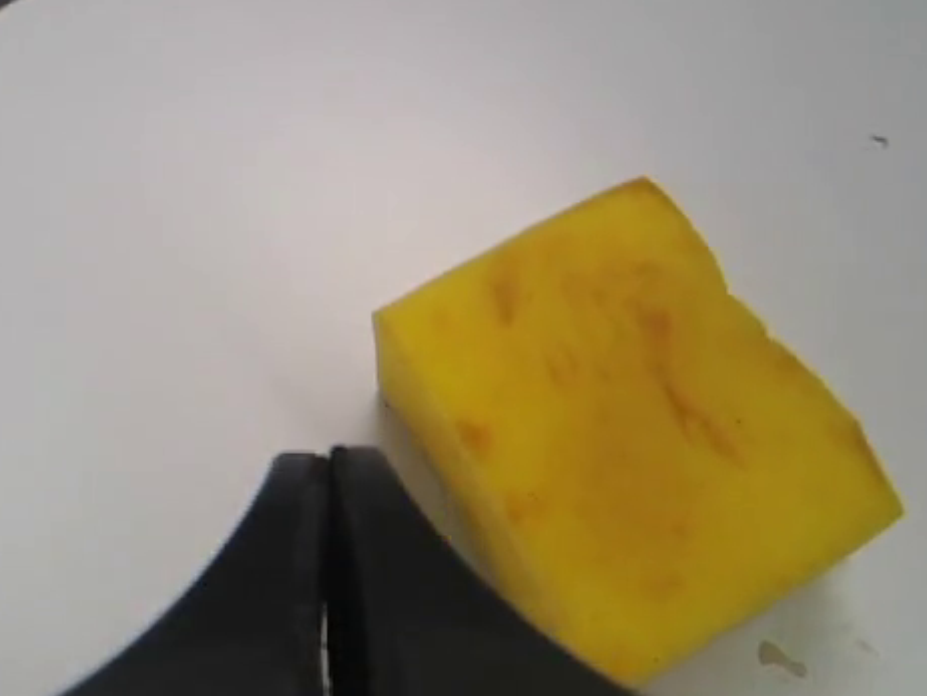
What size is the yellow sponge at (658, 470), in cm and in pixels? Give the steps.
Actual size ≈ 12.2 cm
Edge pixels: (516, 237), (748, 617)
Apparent size = √((748 − 516)² + (617 − 237)²) = 445 px
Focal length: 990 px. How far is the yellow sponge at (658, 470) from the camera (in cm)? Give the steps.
Distance from the camera = focal length × actual size / apparent size = 990 × 12.2 / 445 = 27.1 cm
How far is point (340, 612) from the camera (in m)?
0.098
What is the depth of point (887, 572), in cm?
30.9
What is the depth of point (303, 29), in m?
0.418
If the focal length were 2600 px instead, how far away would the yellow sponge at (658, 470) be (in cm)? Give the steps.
Distance from the camera = focal length × actual size / apparent size = 2600 × 12.2 / 445 = 71.3 cm
